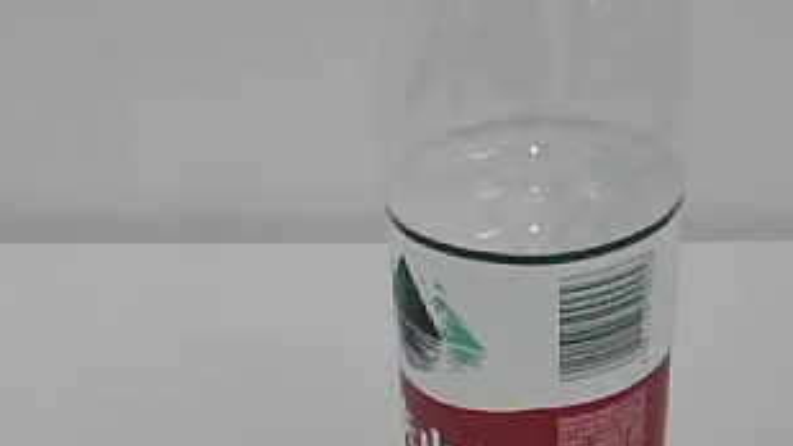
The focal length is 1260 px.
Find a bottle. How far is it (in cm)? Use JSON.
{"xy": [529, 73], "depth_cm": 48.5}
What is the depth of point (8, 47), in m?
0.511
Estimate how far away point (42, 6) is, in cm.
49.9
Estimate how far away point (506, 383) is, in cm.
26.2
